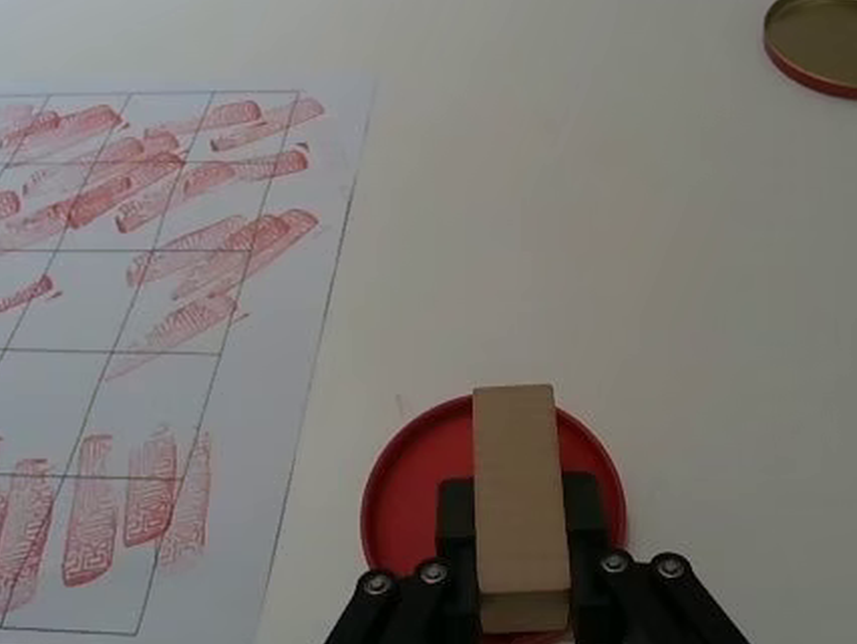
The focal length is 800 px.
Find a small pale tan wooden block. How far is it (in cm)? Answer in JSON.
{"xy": [524, 560], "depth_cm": 15.1}
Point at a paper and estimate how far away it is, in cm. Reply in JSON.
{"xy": [93, 272], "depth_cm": 25.4}
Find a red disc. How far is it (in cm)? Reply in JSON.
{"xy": [429, 449], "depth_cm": 20.7}
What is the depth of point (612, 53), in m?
0.309
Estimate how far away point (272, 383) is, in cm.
22.8
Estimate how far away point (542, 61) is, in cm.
30.7
